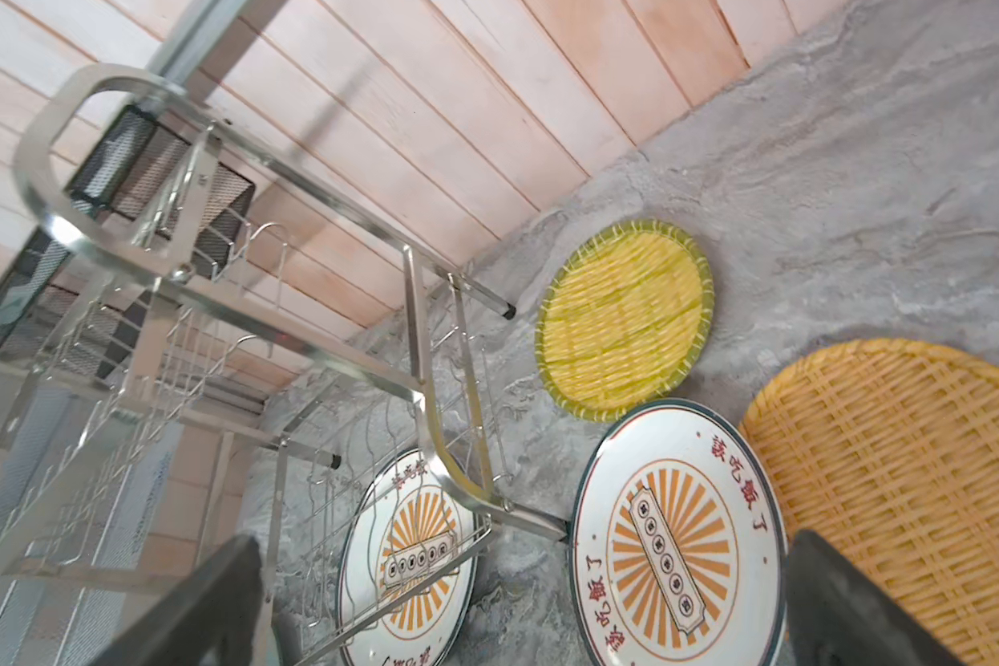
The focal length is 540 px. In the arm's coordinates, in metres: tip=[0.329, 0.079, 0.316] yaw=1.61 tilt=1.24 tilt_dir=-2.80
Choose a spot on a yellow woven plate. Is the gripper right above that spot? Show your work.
Yellow woven plate: at (624, 317)
Going straight down, the gripper lands at: (920, 665)
Offset right in the image: about -0.143 m
Offset up in the image: about 0.251 m
Image right, in the arm's axes = (cos(yaw), sin(yaw)) = (cos(1.61), sin(1.61)) = (-0.039, 0.999)
Image up, in the arm's axes = (-sin(yaw), cos(yaw)) = (-0.999, -0.039)
Move = offset right * image right + offset up * image up = -0.143 * (-0.039, 0.999) + 0.251 * (-0.999, -0.039) = (-0.245, -0.153) m
Target = tip + move = (0.329, 0.079) + (-0.245, -0.153) = (0.084, -0.074) m
Distance to move = sqrt((-0.245)^2 + (-0.153)^2) = 0.289 m
Lined up (within 0.02 m)? 0.289 >= 0.02, so no
